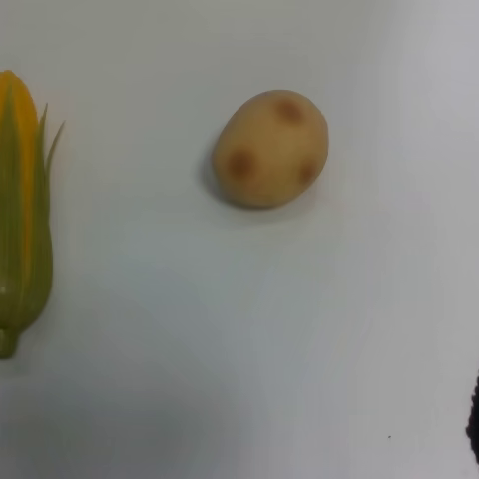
Tell me whether the potato is left or right of the end effector.
Answer:
Right.
Tool tip moves 0.43 m along its heading. Still short of the potato afterwards? Answer yes or no.
Answer:
No.
